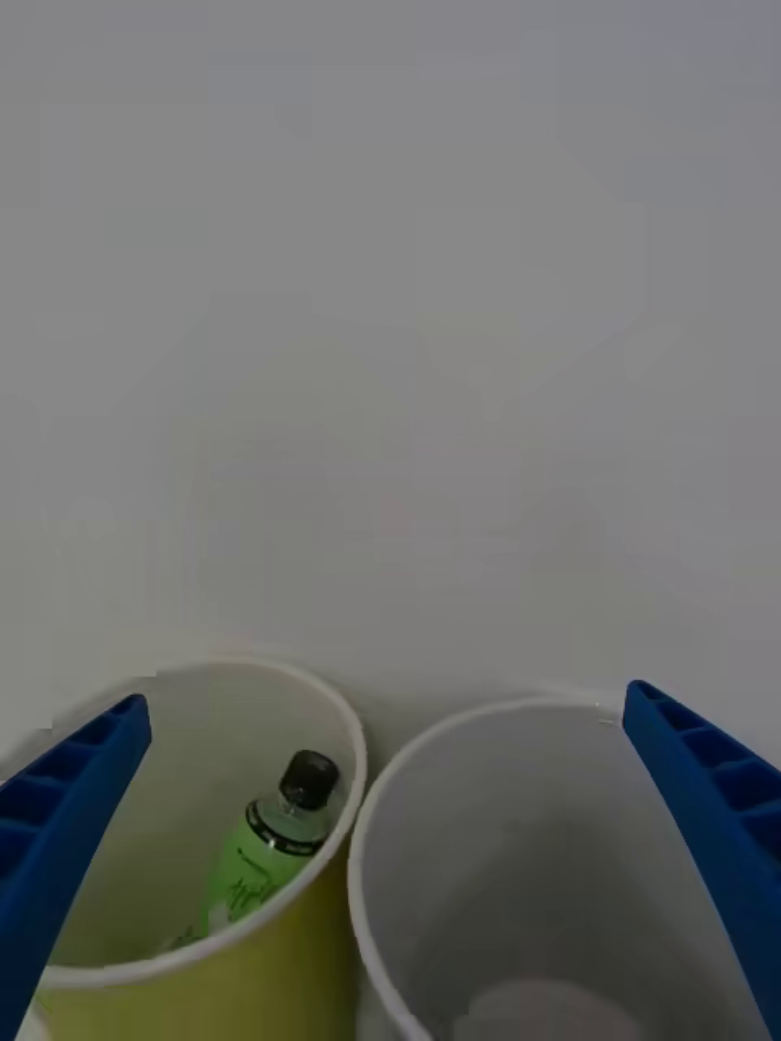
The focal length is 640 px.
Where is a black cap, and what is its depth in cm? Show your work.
Location: (308, 778)
Edges: (296, 806), (321, 755)
Span in the image = √((321 - 296)² + (806 - 755)²) = 57 px
Actual span ≈ 3.0 cm
Distance from the camera = focal length · actual span / span in the image = 640 · 3.0 / 57 = 33.7 cm
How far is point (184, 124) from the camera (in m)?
0.318
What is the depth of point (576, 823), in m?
0.376
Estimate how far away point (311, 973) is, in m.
0.310
